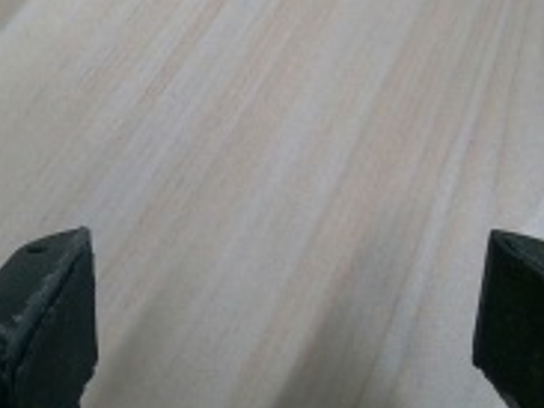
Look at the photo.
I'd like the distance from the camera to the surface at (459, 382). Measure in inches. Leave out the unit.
5.1

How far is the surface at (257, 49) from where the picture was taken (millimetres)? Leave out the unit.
151

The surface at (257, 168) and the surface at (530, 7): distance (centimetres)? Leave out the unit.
8.5

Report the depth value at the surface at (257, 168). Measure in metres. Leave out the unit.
0.139

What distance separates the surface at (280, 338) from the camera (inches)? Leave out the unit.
5.0

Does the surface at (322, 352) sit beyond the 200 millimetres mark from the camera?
No

